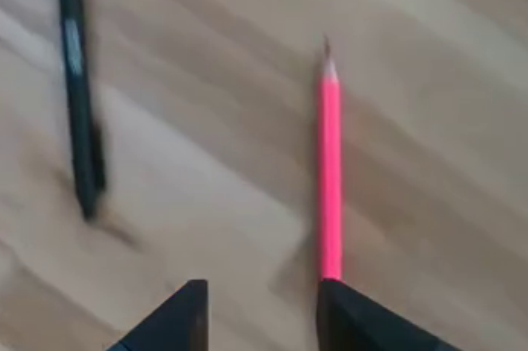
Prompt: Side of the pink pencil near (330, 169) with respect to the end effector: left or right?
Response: Right.

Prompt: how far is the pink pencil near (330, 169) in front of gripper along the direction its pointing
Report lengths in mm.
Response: 96 millimetres.

